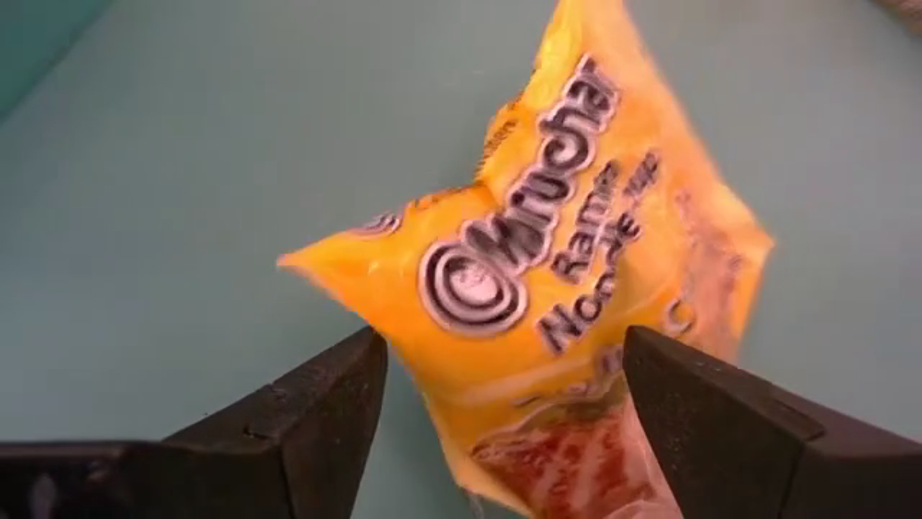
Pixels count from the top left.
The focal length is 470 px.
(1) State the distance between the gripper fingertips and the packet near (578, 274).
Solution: ~2.5 centimeters
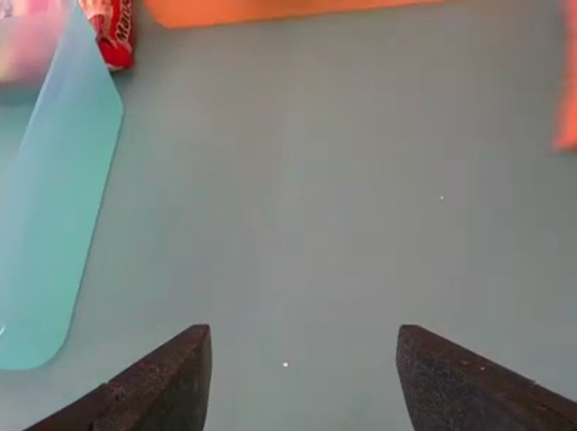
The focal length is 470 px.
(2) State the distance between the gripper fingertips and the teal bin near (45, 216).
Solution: ~14.2 centimeters
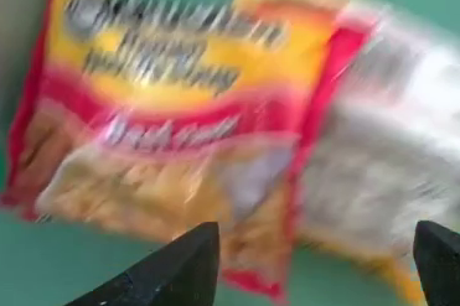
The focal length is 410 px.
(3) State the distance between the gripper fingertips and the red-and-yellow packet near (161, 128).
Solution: ~7.5 centimeters
